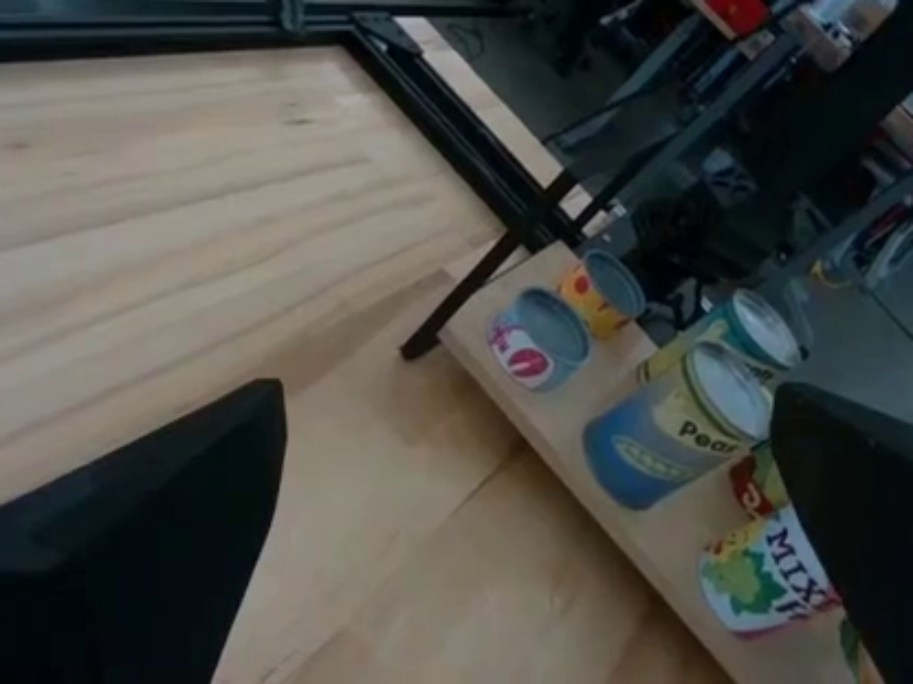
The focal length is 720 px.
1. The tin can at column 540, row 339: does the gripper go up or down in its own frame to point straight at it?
down
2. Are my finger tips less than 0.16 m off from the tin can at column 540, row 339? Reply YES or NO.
NO
